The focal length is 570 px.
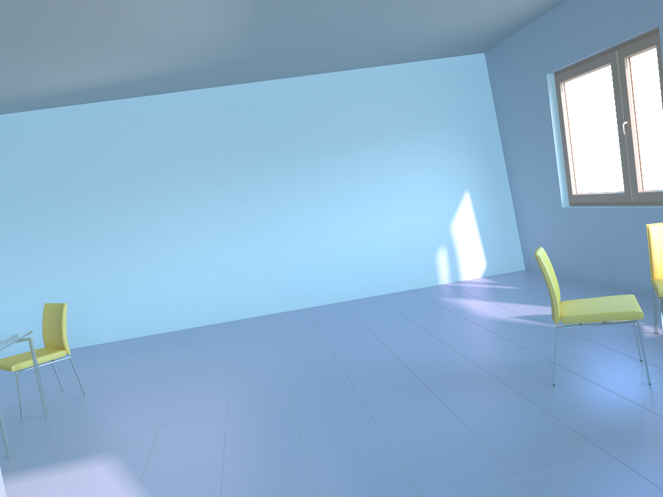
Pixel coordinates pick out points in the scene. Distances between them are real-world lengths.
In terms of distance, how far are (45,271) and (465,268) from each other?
4.49m

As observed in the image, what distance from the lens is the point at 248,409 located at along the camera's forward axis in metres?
3.41

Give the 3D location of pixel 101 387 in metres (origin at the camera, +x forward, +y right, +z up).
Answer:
(4.40, -1.76, -1.06)

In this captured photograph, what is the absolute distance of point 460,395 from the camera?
10.2 feet

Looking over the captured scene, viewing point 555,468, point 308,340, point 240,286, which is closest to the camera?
point 555,468

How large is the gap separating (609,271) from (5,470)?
4658 millimetres

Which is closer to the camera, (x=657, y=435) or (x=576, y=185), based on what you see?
(x=657, y=435)

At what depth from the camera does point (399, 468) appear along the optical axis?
2433 mm

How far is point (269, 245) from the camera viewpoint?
243 inches

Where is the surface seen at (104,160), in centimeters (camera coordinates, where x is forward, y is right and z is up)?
(596, -235, 92)

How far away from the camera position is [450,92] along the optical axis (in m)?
6.50

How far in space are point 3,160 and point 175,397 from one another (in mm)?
3558

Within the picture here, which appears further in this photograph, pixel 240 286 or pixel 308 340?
pixel 240 286

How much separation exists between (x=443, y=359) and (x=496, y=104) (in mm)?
3776

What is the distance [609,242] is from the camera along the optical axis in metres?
4.89

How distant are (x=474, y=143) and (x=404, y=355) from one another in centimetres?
334

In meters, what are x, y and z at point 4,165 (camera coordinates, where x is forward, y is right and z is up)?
(5.85, -3.33, 0.84)

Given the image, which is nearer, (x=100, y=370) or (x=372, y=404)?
(x=372, y=404)

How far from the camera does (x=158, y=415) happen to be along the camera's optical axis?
357 centimetres

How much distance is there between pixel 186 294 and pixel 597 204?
414cm

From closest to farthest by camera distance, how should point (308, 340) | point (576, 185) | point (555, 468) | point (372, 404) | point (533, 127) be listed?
point (555, 468) → point (372, 404) → point (308, 340) → point (576, 185) → point (533, 127)

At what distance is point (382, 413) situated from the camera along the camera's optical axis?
3.04 meters

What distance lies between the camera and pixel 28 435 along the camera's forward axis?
11.7 feet
